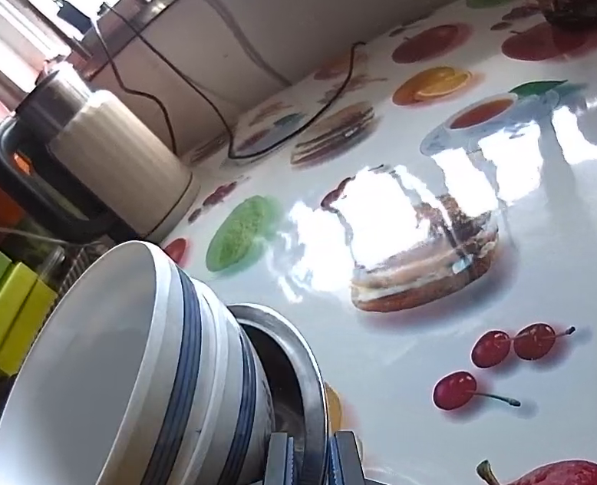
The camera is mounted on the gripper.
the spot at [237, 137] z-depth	62.5 centimetres.
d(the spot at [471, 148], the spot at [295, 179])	16.9 centimetres.
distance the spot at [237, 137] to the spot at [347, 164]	27.9 centimetres.
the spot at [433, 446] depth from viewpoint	18.1 centimetres.
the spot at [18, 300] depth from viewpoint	56.8 centimetres.
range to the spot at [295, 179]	42.3 centimetres.
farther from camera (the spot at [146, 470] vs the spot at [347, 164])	The spot at [347, 164].
